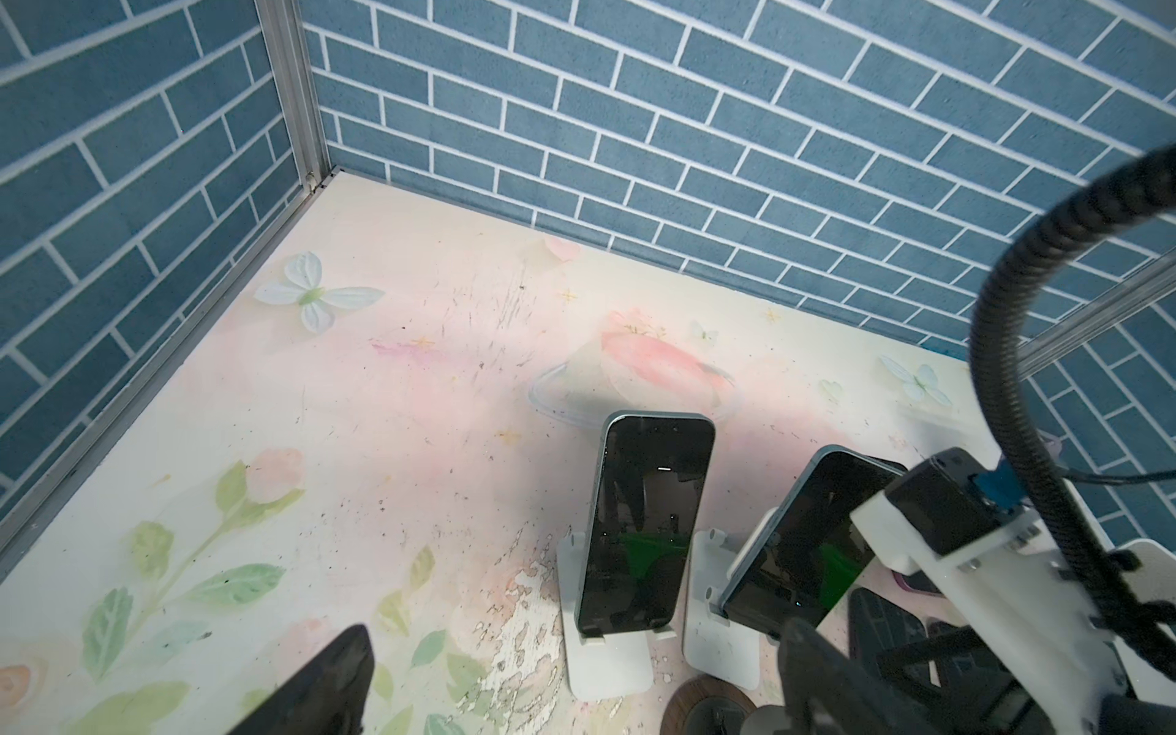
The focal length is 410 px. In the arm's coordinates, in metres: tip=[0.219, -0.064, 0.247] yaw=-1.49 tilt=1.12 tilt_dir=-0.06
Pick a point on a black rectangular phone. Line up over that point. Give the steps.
Black rectangular phone: at (650, 521)
Spot straight below the gripper: (469, 700)
Offset right in the image ≈ 0.089 m
Offset up in the image ≈ 0.080 m
Image right, in the arm's axes = (cos(yaw), sin(yaw)) = (cos(-1.49), sin(-1.49)) = (0.081, -0.997)
Image up, in the arm's axes = (-sin(yaw), cos(yaw)) = (0.997, 0.081)
Move = offset right * image right + offset up * image up = 0.089 * (0.081, -0.997) + 0.080 * (0.997, 0.081) = (0.087, -0.082) m
New position = tip + move = (0.219, -0.064) + (0.087, -0.082) = (0.306, -0.146) m
Distance to move = sqrt(0.087^2 + (-0.082)^2) = 0.120 m
Already lined up (within 0.02 m)? 0.120 >= 0.02, so no
